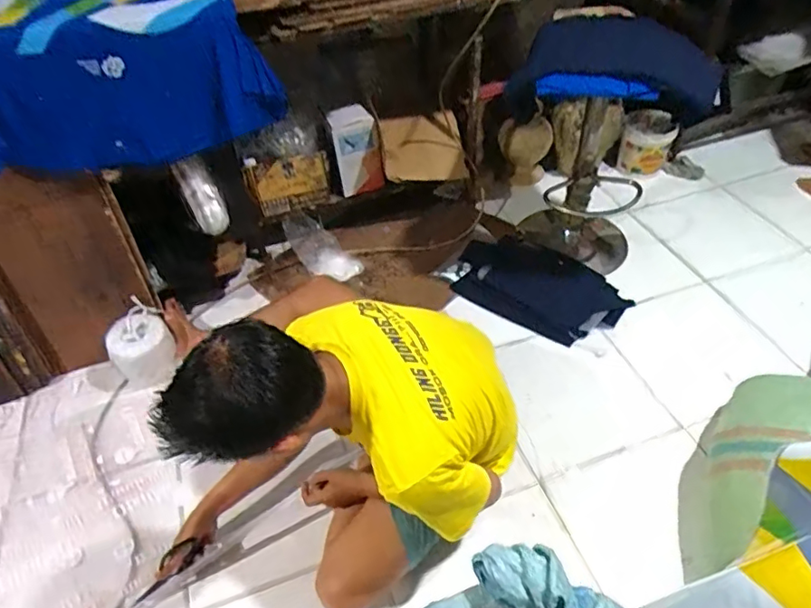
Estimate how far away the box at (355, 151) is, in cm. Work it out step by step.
Endpoints: (348, 105), (367, 191)
Physical span ≈ 28.3 cm
Span in the image = √((367 - 348)² + (191 - 105)²) = 88 px
Focal length ≈ 550 px
Distance = focal length × physical span / span in the image = 550 × 28.3 / 88 = 176.9 cm
